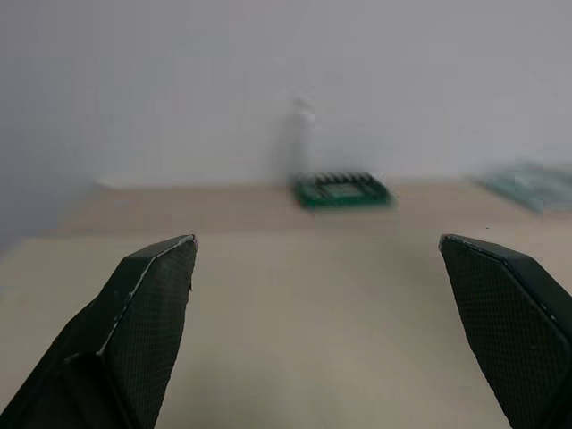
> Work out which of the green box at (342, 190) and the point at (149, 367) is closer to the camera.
point at (149, 367)
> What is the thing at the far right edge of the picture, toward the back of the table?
It is a blurry, flat, pale green item that is partly cut off by the edge of the picture.
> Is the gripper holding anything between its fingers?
No, nothing.
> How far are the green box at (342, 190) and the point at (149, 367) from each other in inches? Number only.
21.6
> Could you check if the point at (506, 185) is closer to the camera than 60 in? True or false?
True
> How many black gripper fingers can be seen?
There are two black gripper fingers.
